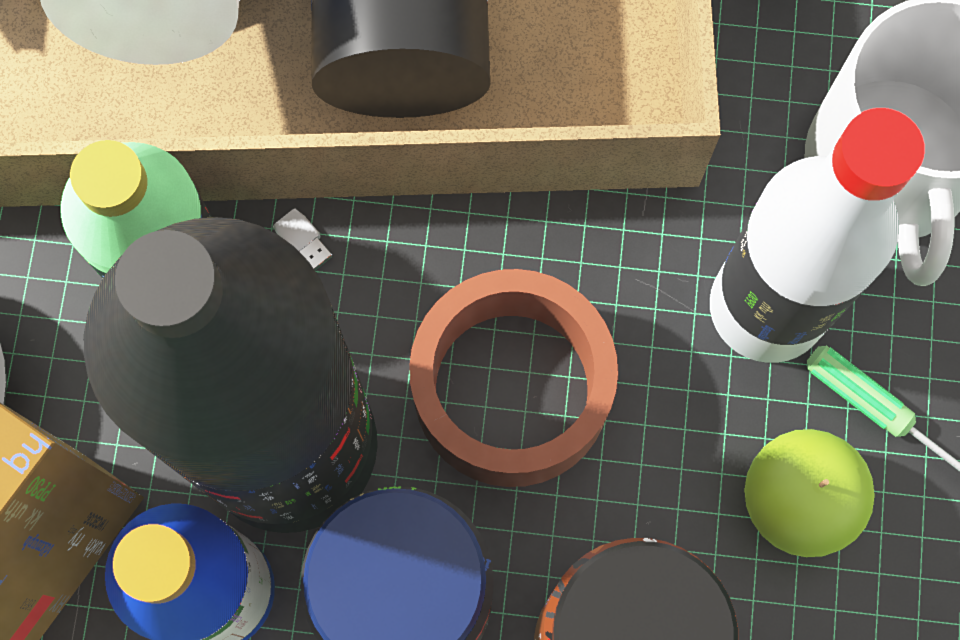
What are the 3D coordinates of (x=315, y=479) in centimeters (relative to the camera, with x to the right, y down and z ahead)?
(-6.8, 6.6, 64.4)

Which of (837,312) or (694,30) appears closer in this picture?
(837,312)

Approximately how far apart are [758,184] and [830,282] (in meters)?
0.171

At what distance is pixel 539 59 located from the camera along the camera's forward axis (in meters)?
0.817

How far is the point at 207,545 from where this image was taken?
0.638 metres

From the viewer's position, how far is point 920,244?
796mm

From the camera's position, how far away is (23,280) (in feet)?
2.598

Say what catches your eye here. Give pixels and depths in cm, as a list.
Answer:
- USB stick (303, 237): 79.0 cm

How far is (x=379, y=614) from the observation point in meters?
0.641

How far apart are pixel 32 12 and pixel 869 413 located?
1.575 ft

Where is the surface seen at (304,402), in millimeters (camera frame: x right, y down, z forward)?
(-61, 28, 537)

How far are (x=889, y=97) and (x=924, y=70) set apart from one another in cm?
2.4

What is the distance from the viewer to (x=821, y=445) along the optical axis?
721mm

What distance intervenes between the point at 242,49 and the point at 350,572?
0.310 meters

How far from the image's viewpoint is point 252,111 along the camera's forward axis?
2.659 ft

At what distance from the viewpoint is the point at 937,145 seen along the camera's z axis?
31.67 inches

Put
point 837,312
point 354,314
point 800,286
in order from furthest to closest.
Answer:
point 354,314 → point 837,312 → point 800,286

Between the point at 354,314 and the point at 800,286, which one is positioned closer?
the point at 800,286
